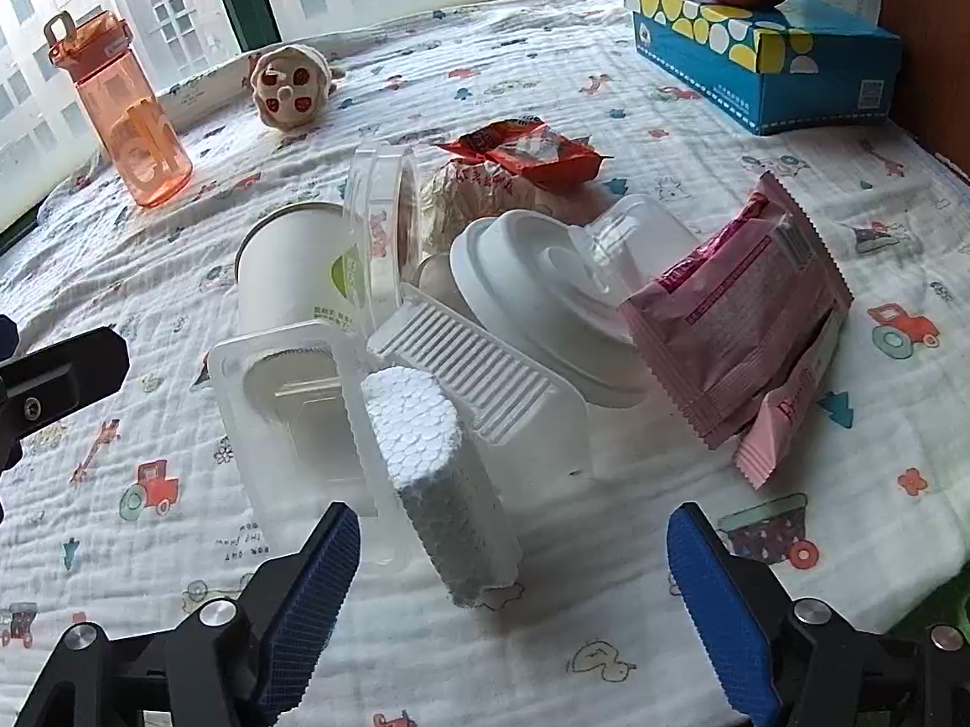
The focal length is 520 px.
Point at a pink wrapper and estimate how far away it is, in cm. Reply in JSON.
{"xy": [744, 319], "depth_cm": 16.3}
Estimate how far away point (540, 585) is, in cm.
16.3
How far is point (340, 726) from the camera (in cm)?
13.9
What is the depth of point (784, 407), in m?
0.159
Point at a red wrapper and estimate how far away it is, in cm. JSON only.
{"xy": [523, 147], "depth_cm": 28.4}
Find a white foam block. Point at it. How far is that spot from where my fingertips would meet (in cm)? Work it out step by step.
Where the fingertips would meet: pixel (512, 521), depth ≈ 12.9 cm
White foam block: pixel (437, 477), depth ≈ 11.9 cm
Forward = object depth - fingertip depth = 11.9 - 12.9 = -1.0 cm
Right of the fingertips ≈ -1.8 cm
Down from the fingertips ≈ -1.3 cm
Straight-line distance = sqrt(forward^2 + right^2 + down^2) = sqrt((-1.0)^2 + (-1.8)^2 + (-1.3)^2) = 2.4 cm
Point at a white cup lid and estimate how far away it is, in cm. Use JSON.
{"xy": [536, 301], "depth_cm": 16.1}
